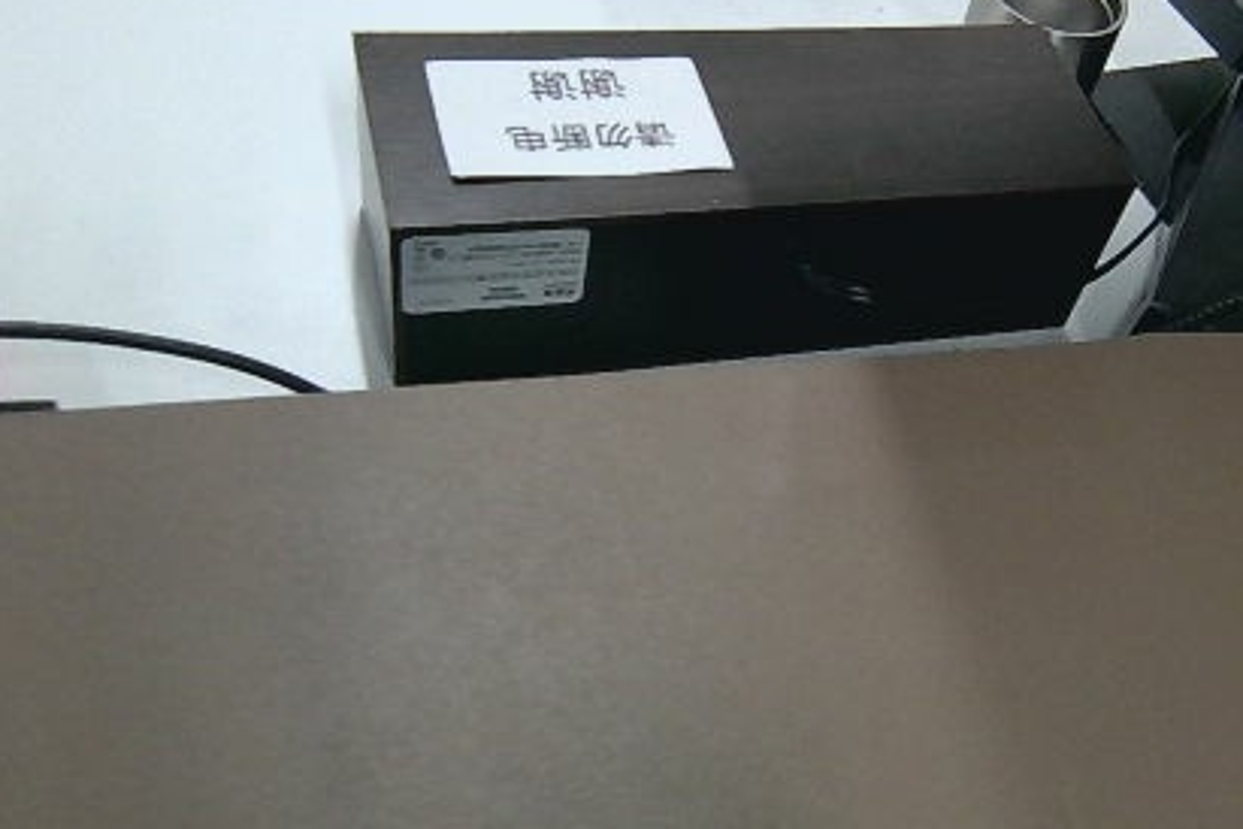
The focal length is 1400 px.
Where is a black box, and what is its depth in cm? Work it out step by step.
Position in the image: (926, 183)
Edge pixels: (367, 209), (1128, 178)
Size in pixels = sqrt((1128 - 367)^2 + (209 - 178)^2) = 762 px
True size ≈ 22.4 cm
Depth = focal length * true size / size in pixels = 1400 * 22.4 / 762 = 41.2 cm
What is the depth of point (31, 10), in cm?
46.7
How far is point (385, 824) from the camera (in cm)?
23.5
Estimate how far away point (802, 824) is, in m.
0.251
